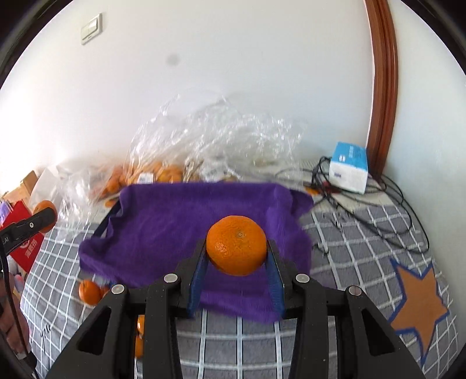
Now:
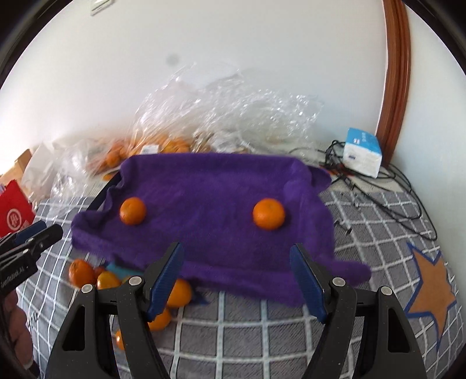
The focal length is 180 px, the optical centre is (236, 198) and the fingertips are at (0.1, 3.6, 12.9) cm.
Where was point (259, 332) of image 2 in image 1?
[234, 344]
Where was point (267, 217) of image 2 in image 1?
[248, 242]
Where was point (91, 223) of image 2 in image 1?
[96, 248]
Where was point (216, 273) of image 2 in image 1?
[201, 293]
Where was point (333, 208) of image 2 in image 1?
[313, 230]
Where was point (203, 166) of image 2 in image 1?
[193, 195]
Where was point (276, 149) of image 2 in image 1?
[262, 173]
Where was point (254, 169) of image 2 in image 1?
[239, 196]
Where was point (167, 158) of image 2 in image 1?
[160, 187]
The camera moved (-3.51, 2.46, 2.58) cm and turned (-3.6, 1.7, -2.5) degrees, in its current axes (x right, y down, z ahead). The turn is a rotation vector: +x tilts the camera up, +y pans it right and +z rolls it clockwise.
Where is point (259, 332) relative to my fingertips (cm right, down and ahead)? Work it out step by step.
Match in image 1: (234, 344)
Lens distortion: too large to triangulate
Estimated depth: about 13.6 cm
Right of the camera: about 2.1 cm
Down from the camera: about 12.8 cm
From the fingertips = (right, down, depth) - fingertips = (2.1, 12.8, 13.6) - (0.1, 3.6, 12.9) = (2.0, 9.2, 0.7) cm
Between the fingers? no
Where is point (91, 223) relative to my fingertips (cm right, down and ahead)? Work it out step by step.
Match in image 1: (96, 248)
Lens distortion: too large to triangulate
Estimated depth: about 21.1 cm
Right of the camera: about -22.7 cm
Down from the camera: about 3.9 cm
From the fingertips = (right, down, depth) - fingertips = (-22.7, 3.9, 21.1) - (0.1, 3.6, 12.9) = (-22.8, 0.3, 8.2) cm
Between the fingers? no
